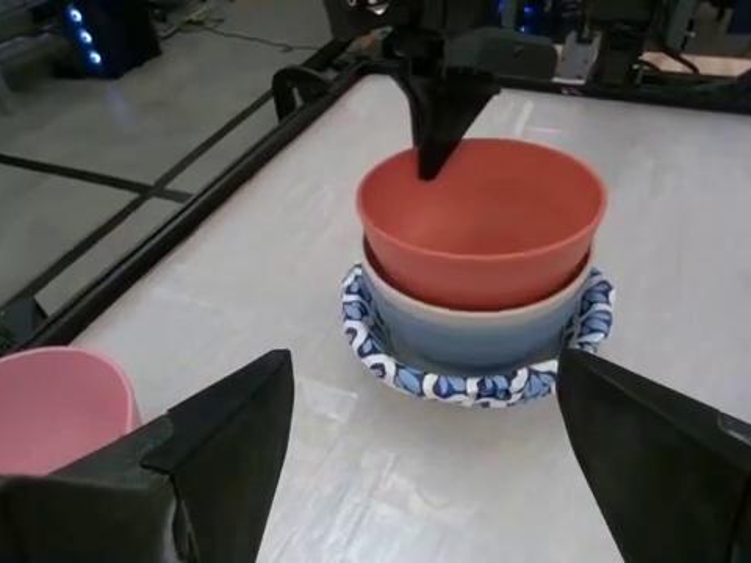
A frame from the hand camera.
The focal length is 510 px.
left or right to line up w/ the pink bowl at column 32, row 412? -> left
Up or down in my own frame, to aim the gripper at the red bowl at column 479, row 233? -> down
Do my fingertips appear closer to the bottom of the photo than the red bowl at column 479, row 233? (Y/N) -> Y
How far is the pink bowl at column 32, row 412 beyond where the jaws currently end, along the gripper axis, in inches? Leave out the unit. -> 7.2
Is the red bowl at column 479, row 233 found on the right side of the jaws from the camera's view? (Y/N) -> Y
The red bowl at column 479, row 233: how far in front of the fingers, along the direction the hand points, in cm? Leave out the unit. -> 25.8
